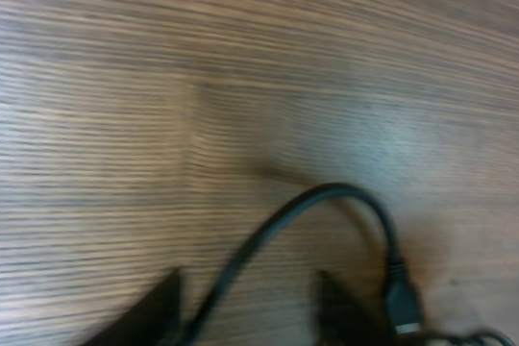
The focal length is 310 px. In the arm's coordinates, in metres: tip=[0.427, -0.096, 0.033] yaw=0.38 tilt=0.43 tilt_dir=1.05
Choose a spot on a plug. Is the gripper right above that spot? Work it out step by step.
Plug: pixel (401, 296)
Where the gripper would land: (218, 231)
Error right in the image: about 0.106 m
Error up in the image: about -0.051 m
Image right, in the arm's axes = (cos(yaw), sin(yaw)) = (cos(0.38), sin(0.38)) = (0.929, 0.371)
Image up, in the arm's axes = (-sin(yaw), cos(yaw)) = (-0.371, 0.929)
Move = error right * image right + error up * image up = 0.106 * (0.929, 0.371) + (-0.051) * (-0.371, 0.929) = (0.117, -0.008) m
Goal = tip + move = (0.427, -0.096) + (0.117, -0.008) = (0.544, -0.104) m
Distance to move = sqrt(0.117^2 + (-0.008)^2) = 0.117 m
Lined up (within 0.02 m)? 0.117 >= 0.02, so no
